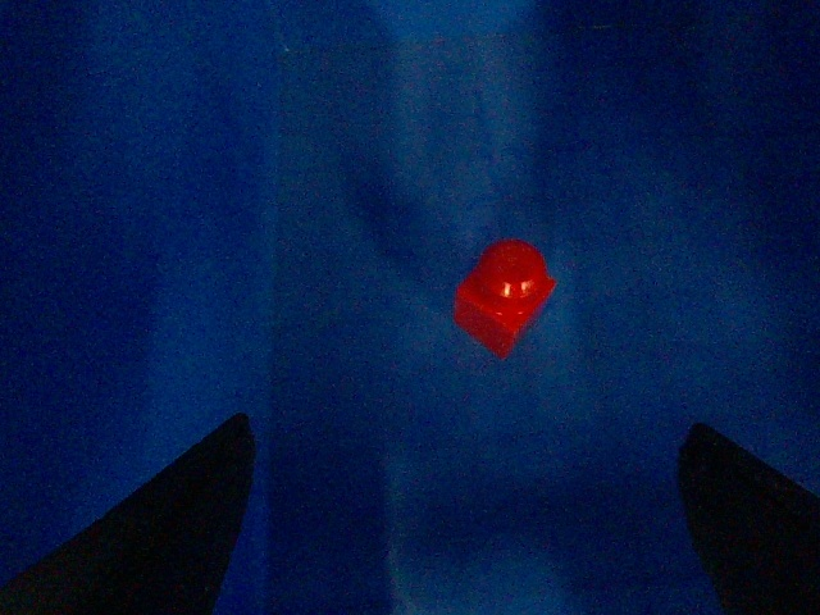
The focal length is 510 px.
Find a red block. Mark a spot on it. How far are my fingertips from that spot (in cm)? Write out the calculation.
Where the fingertips would meet: pixel (465, 433), depth ≈ 10.1 cm
Red block: pixel (500, 300), depth ≈ 21.6 cm
Forward = object depth − fingertip depth = 21.6 − 10.1 = 11.5 cm
Right of the fingertips ≈ 2.5 cm
Down from the fingertips ≈ -3.0 cm
Total distance = √(forward² + right² + down²) = √(11.5² + 2.5² + (-3.0)²) = 12.1 cm
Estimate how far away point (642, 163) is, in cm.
29.8
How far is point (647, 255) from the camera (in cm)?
27.6
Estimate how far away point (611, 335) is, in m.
0.259
